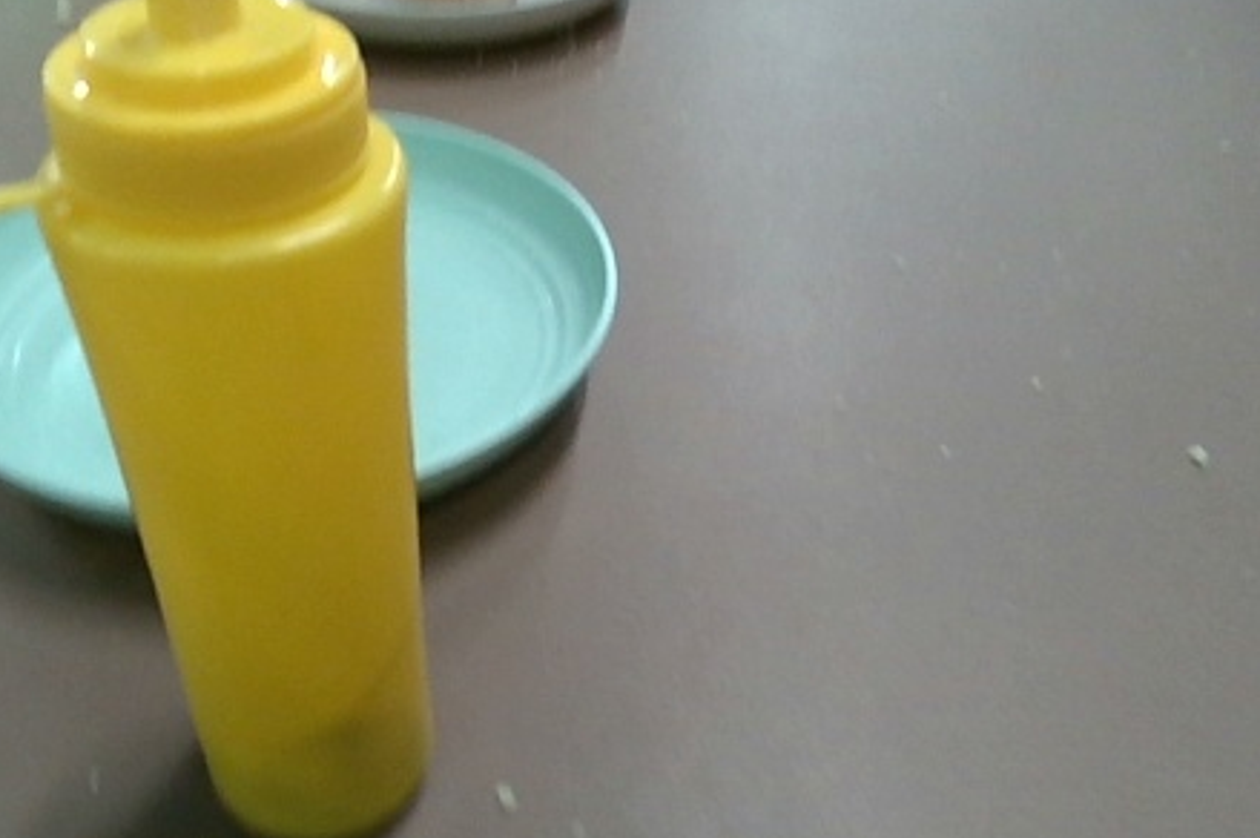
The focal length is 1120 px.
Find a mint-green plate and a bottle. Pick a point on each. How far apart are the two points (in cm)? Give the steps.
Mint-green plate: at (509, 268), depth ≈ 35.2 cm
Bottle: at (222, 176), depth ≈ 13.0 cm
Difference in the image plane ≈ 5.0 cm
Depth difference = 35.2 − 13.0 = 22.2 cm
Total distance = √(difference in the image plane² + depth difference²) = √(5.0² + 22.2²) = 22.8 cm
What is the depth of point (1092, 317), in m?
0.350
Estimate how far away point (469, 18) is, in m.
0.469
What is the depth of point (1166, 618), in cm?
26.3
